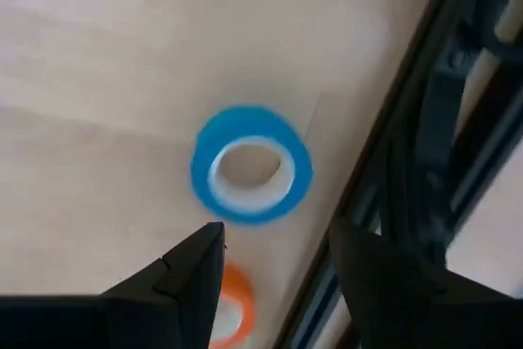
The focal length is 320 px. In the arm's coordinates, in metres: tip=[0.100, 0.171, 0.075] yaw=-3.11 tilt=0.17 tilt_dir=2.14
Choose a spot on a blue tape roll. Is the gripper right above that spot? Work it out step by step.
Blue tape roll: at (243, 125)
Going straight down, the gripper lands at: (252, 141)
Offset right in the picture ≈ -0.007 m
Offset up in the picture ≈ 0.015 m
Picture right, in the arm's axes = (cos(yaw), sin(yaw)) = (cos(-3.11), sin(-3.11)) = (-1.000, -0.032)
Picture up, in the arm's axes = (-sin(yaw), cos(yaw)) = (0.032, -1.000)
Move = offset right × picture right + offset up × picture up = -0.007 × (-1.000, -0.032) + 0.015 × (0.032, -1.000) = (0.007, -0.015) m
New position = tip + move = (0.100, 0.171) + (0.007, -0.015) = (0.107, 0.156) m
Distance to move = √(0.007² + (-0.015)²) = 0.017 m
Lined up (within 0.02 m)? 0.017 < 0.02, so yes
